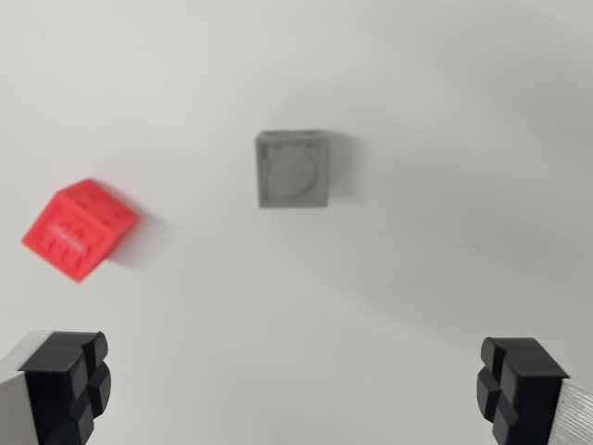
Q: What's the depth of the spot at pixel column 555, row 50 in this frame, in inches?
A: ~14.9 in
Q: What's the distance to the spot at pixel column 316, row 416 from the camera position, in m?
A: ~0.474 m
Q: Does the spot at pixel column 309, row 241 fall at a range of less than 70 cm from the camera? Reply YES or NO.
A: YES
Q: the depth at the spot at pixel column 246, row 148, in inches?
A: ~15.7 in
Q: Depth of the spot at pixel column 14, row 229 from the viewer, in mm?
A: ~420 mm
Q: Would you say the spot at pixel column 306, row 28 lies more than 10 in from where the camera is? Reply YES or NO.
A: YES
